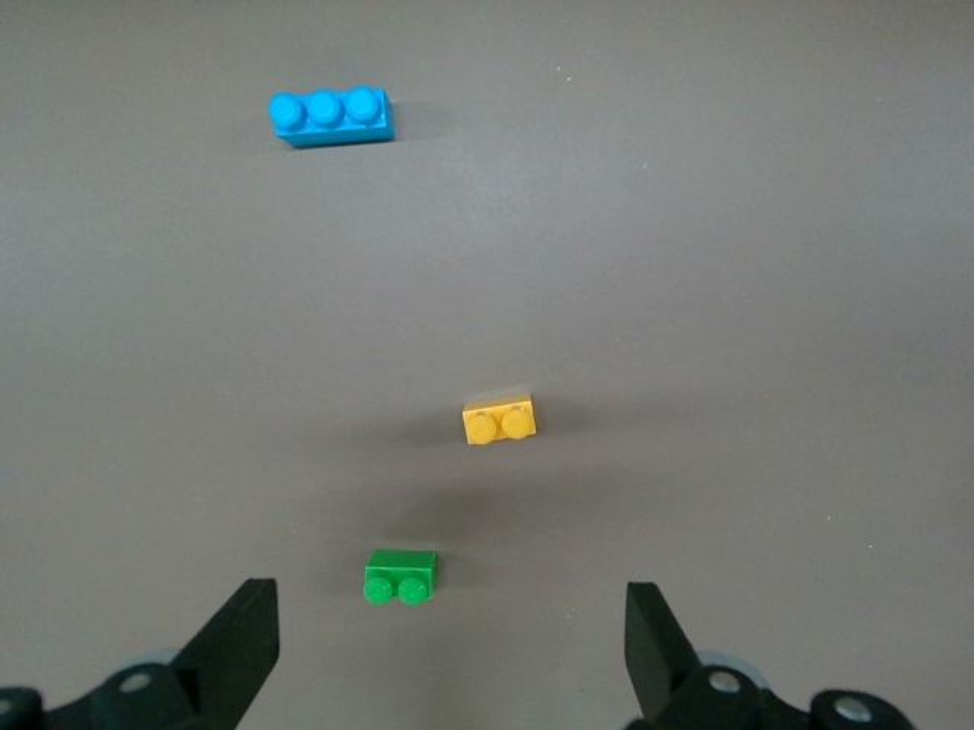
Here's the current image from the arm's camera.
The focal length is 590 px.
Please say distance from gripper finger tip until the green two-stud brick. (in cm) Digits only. 41.0
